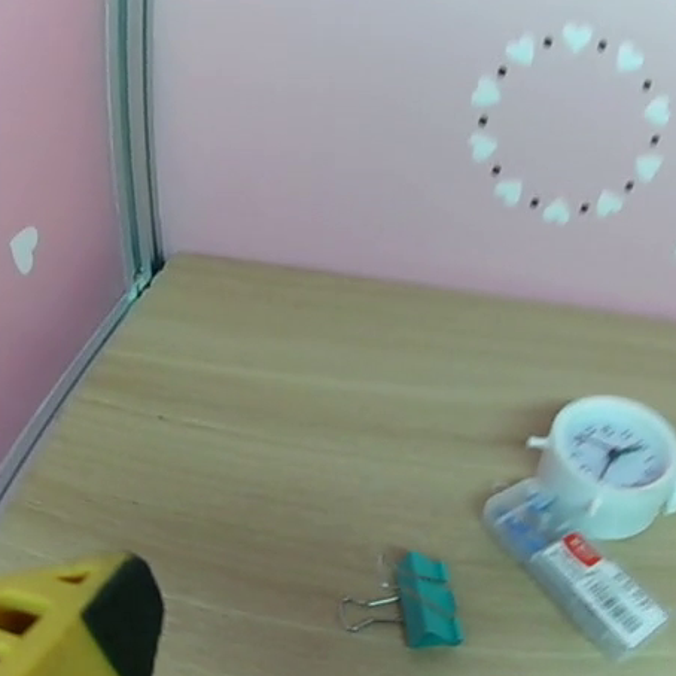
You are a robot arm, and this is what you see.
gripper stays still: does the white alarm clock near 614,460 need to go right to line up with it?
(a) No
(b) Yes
(a)
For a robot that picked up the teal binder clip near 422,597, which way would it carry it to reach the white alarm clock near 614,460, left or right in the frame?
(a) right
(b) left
(a)
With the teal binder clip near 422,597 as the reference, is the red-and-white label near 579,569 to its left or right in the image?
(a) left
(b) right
(b)
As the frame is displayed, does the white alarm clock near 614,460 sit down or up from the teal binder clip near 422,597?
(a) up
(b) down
(a)
